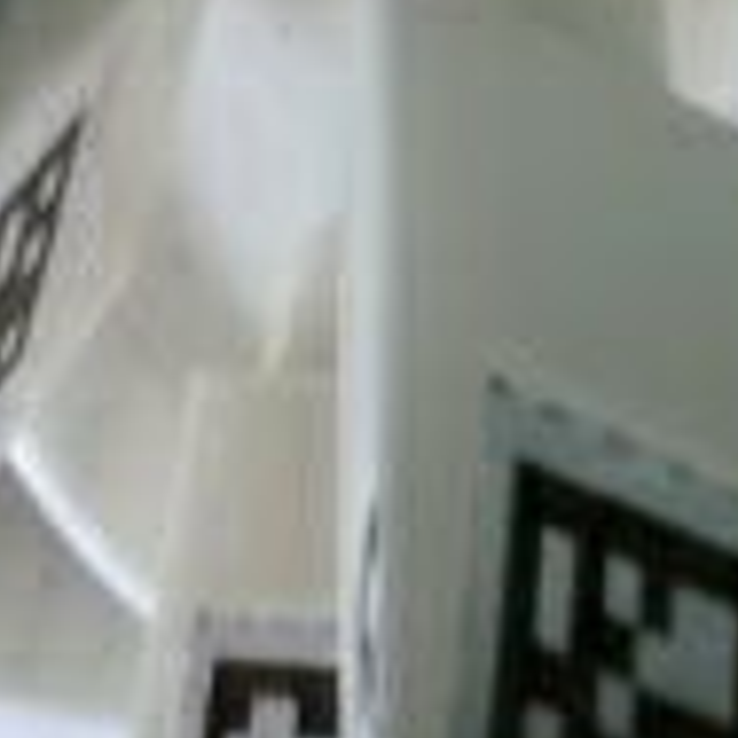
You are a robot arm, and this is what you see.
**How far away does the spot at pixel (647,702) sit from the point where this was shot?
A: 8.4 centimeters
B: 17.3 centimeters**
A

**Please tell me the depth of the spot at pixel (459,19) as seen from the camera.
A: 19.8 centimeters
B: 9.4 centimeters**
B

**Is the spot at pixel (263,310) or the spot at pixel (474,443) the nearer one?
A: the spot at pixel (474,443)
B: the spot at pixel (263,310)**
A

